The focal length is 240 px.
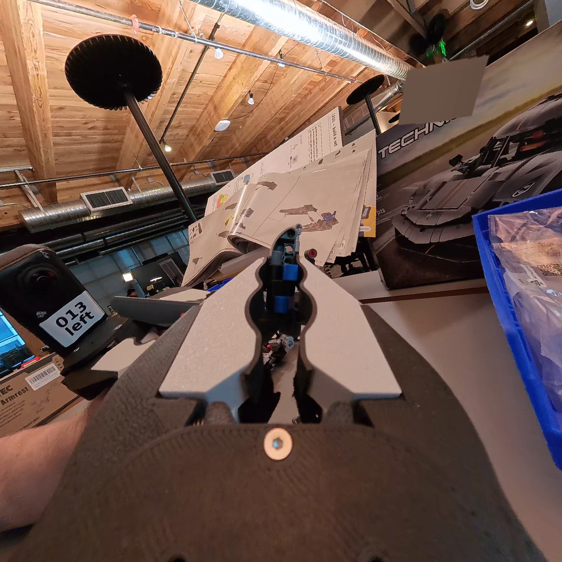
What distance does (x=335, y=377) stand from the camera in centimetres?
6.7

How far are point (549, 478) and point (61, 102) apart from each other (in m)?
4.481

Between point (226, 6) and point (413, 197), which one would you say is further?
point (226, 6)

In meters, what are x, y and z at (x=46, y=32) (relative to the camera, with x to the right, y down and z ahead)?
(-2.093, -2.227, 2.109)

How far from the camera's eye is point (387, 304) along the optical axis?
414 millimetres

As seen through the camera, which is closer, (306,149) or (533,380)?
(533,380)

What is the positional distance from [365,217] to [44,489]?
48.8cm

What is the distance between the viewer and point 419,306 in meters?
0.367

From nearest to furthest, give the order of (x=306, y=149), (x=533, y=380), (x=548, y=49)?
1. (x=533, y=380)
2. (x=548, y=49)
3. (x=306, y=149)

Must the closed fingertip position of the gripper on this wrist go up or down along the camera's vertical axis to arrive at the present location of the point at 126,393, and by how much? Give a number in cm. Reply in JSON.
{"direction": "down", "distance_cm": 4.5}

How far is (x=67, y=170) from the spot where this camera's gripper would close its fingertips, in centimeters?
561.5

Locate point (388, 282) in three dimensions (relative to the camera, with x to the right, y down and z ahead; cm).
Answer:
(20.8, 0.2, 45.6)

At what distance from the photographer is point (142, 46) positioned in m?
1.026

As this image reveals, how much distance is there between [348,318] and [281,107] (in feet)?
18.579

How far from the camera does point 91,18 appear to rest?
7.110 feet

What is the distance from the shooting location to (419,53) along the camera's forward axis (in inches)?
170.30

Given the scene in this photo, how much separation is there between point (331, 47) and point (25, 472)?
4.108 meters

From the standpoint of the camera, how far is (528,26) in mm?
4778

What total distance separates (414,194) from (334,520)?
432 mm

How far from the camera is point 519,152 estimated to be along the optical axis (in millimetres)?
288

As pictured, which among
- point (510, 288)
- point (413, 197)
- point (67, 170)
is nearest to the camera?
point (510, 288)

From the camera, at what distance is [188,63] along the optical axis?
315.2 centimetres

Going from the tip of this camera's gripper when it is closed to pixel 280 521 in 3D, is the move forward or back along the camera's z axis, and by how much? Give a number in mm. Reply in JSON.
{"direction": "back", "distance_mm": 113}

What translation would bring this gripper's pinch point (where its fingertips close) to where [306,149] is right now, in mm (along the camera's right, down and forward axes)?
(54, -261, 343)

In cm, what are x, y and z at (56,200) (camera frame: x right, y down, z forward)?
(-385.7, -137.4, 404.8)

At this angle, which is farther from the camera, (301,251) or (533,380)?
(301,251)

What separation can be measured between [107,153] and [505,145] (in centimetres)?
550.1
